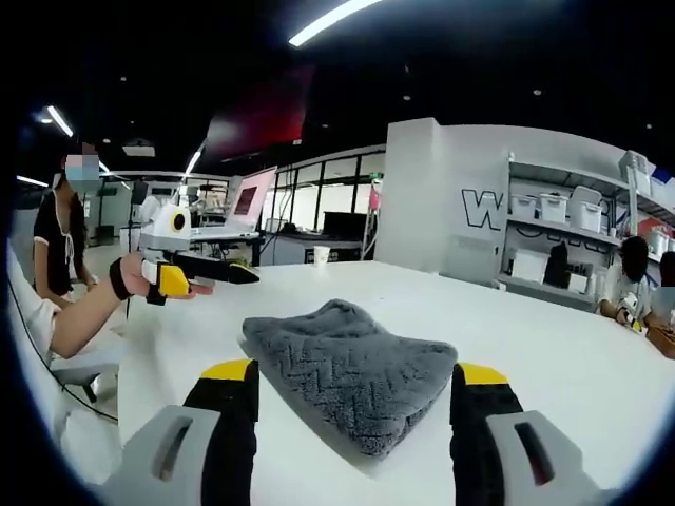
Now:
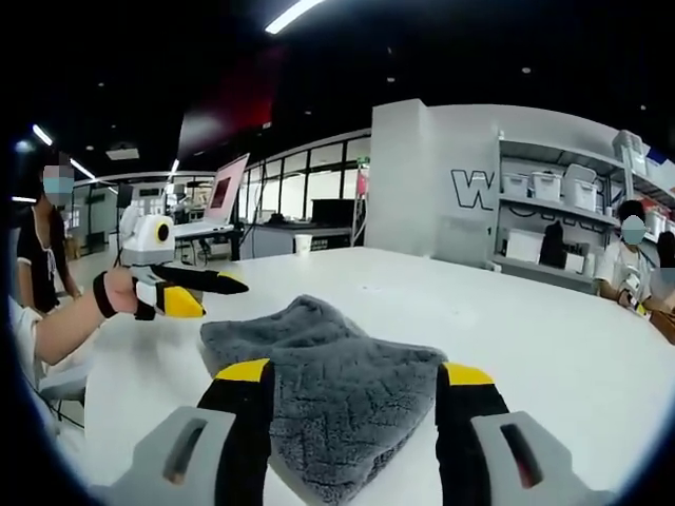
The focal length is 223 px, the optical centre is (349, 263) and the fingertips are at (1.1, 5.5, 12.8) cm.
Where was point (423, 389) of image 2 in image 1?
[440, 370]
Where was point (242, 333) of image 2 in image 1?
[285, 328]
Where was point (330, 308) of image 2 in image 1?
[362, 310]
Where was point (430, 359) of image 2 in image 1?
[444, 350]
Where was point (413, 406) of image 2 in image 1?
[434, 380]
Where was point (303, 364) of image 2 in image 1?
[348, 349]
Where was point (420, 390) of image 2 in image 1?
[438, 370]
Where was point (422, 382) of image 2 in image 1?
[439, 365]
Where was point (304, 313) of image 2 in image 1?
[338, 314]
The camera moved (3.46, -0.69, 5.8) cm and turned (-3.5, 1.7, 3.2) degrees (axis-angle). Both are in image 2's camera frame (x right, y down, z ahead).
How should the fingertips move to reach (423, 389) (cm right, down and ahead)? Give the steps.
Match in image 1: (440, 370)
Lens distortion: significant, but it mostly cancels in the depth
Corrected for the turn = (440, 370) rotated by (3.5, -1.7, -3.2) degrees = (435, 348)
Shift in y = 348 − 389 = -41 px
Pixels from centre = 348 − 263 = 85 px
Depth = (focal length × move down − pixels from centre × move ahead) ÷ shift = (223 × (-0.69) − 85 × 5.8) ÷ (-41) = (-153.87 − 493) ÷ (-41) = -646.87 ÷ (-41) = 15.8 cm
Right of the camera ≈ 6.2 cm
Down from the camera ≈ 10.6 cm
From the fingertips = (right, down, depth) − fingertips = (6.2, 10.6, 15.8) − (1.1, 5.5, 12.8) = (5.1, 5.1, 3.0) cm
Between the fingers? no
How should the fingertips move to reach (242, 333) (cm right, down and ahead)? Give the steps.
Match in image 1: (285, 328)
Lens distortion: too large to triangulate
Depth ≈ 22.5 cm
Right of the camera ≈ -12.3 cm
Down from the camera ≈ 8.0 cm
From the fingertips = (right, down, depth) − fingertips = (-12.3, 8.0, 22.5) − (1.1, 5.5, 12.8) = (-13.4, 2.5, 9.7) cm
Between the fingers? no
